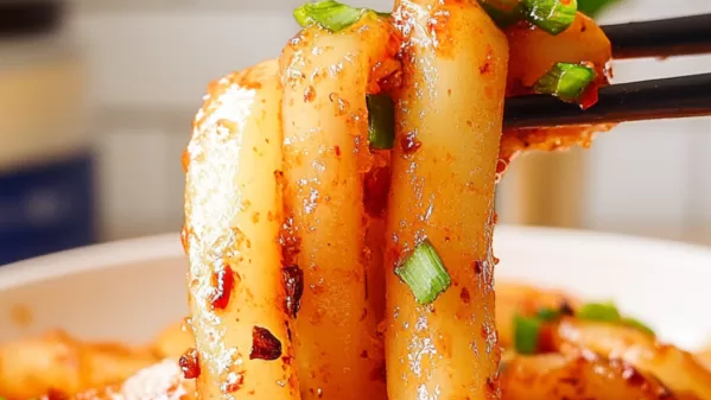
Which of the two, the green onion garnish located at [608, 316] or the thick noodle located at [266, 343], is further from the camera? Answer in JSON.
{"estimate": "green onion garnish"}
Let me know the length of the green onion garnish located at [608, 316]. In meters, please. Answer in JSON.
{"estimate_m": 0.013}
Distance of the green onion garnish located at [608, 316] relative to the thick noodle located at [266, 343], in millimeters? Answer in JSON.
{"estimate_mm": 97}
